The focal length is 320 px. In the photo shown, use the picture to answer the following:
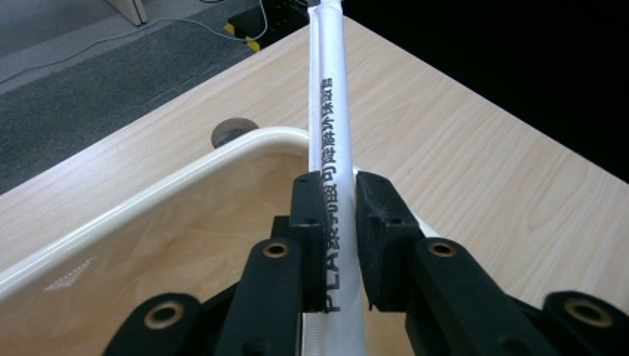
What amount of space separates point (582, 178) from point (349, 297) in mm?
362

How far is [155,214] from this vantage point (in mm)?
121

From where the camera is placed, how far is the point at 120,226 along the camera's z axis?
4.42 inches

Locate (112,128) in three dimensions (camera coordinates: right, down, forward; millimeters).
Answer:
(-712, -176, 1124)

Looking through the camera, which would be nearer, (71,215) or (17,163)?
(71,215)

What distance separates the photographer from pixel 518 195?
0.315 m

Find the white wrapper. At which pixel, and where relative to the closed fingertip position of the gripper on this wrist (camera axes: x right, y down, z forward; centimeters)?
(331,134), offset (-0.3, -2.4, 0.6)

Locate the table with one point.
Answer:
(233, 132)

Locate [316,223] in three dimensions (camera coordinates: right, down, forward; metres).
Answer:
(0.001, 0.011, 0.079)

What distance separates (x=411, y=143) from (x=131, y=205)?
0.284m

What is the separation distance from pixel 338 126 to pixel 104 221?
8.9 centimetres

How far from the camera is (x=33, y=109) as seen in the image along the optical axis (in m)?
1.135

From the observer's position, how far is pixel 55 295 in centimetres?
11.0

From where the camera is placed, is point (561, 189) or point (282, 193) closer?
point (282, 193)

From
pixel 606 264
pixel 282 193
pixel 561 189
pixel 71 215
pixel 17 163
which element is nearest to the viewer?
pixel 282 193

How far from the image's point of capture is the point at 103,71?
49.90 inches

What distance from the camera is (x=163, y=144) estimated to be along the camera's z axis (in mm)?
311

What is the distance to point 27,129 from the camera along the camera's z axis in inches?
42.79

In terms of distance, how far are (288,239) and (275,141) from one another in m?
0.071
